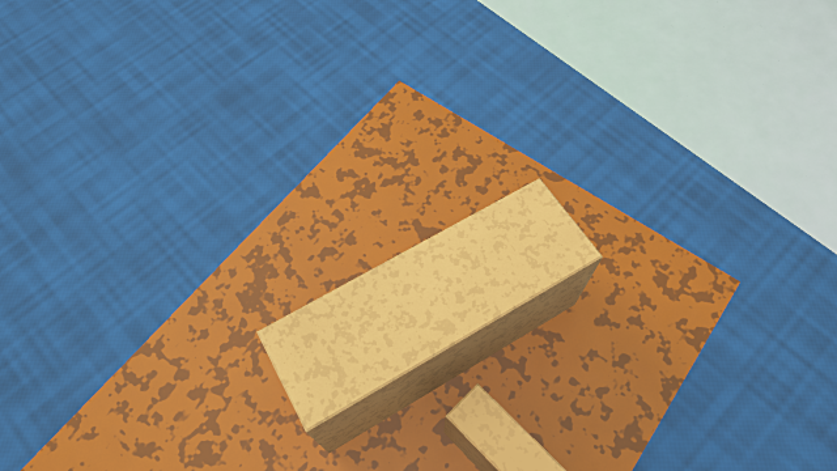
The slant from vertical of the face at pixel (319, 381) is 90 degrees.
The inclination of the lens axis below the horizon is 64 degrees.
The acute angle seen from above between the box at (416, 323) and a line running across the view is 31 degrees.
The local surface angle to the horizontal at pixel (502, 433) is 0 degrees.
